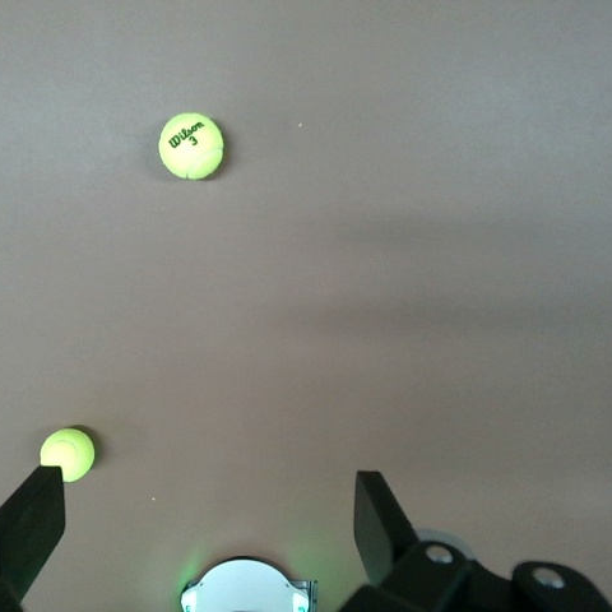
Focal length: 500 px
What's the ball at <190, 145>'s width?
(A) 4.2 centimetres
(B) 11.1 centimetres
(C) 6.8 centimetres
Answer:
(C)
